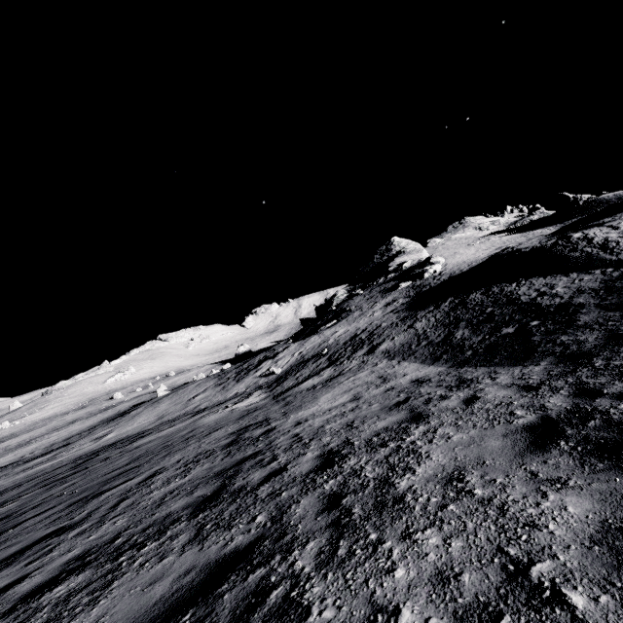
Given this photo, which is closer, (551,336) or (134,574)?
(134,574)

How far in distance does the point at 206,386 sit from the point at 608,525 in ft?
109

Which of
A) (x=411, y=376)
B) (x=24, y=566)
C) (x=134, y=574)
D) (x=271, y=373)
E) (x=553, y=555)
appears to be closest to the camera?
(x=553, y=555)

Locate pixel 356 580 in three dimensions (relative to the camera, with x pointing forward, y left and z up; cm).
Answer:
(237, -34, -205)

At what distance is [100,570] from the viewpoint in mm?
4059

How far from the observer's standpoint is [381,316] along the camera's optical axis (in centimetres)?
2967

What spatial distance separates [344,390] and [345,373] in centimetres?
432

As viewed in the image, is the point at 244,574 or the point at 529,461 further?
the point at 529,461

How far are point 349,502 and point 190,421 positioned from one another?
17210 mm

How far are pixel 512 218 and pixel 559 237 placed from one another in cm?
6660

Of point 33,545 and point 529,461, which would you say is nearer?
point 529,461

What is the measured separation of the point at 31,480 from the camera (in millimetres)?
17016

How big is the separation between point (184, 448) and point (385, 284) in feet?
146

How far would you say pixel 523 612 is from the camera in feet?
5.74

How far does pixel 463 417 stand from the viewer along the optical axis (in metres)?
5.39

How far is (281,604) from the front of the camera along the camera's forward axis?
2406mm

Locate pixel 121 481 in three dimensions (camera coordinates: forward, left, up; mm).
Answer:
(8961, 5475, -4887)

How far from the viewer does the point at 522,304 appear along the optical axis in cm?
1421

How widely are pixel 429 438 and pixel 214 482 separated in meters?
4.25

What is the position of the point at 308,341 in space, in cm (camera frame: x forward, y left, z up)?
(3388, 37, -323)

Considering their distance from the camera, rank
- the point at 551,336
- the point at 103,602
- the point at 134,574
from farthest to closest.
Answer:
the point at 551,336 > the point at 134,574 > the point at 103,602

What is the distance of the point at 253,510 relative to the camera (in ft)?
14.0

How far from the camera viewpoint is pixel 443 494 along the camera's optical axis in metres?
3.17
